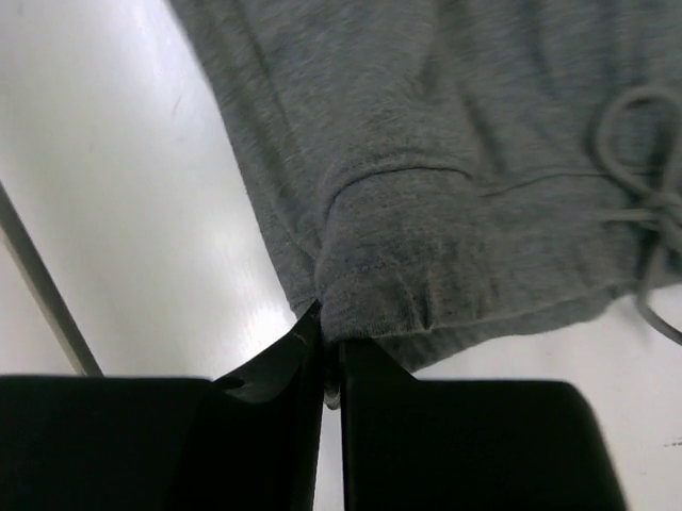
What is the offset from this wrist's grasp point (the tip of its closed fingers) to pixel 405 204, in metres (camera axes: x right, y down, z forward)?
(0.025, -0.036, -0.003)

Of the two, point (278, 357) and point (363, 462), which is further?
point (278, 357)

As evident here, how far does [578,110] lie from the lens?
0.18 meters

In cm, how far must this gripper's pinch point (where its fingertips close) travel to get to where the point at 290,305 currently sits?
7.7

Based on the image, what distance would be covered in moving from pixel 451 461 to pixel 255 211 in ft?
0.62

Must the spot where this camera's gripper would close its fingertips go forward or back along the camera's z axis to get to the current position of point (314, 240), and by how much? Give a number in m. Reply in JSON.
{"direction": "forward", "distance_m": 0.051}

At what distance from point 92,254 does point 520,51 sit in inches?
9.26

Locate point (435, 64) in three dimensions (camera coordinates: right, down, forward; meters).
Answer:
(0.036, -0.081, 0.179)

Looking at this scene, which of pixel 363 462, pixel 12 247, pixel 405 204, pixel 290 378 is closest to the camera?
pixel 363 462

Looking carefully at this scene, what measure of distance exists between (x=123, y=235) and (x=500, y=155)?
194 mm

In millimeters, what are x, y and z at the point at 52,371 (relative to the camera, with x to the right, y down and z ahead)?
(-177, 71, 246)

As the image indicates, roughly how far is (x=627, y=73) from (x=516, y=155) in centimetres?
5.5

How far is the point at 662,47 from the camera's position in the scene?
0.556 feet

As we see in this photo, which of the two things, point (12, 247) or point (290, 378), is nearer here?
point (290, 378)

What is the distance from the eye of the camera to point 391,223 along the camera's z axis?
0.461 feet

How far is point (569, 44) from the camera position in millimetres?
173

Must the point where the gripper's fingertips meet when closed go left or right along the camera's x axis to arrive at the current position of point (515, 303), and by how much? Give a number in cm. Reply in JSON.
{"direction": "right", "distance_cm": 8.2}

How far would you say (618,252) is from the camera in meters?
0.20

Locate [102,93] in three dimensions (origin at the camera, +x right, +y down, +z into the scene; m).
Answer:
(-0.117, -0.075, 0.195)

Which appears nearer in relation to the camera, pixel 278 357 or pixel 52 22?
pixel 278 357

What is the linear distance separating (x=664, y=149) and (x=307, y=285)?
0.572 feet

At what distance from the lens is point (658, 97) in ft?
0.57

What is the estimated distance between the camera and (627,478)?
26.0cm

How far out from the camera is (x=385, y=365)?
0.282 feet

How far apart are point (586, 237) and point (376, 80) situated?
120 mm

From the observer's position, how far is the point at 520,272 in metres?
0.19

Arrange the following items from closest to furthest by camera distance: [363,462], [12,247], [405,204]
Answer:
1. [363,462]
2. [405,204]
3. [12,247]
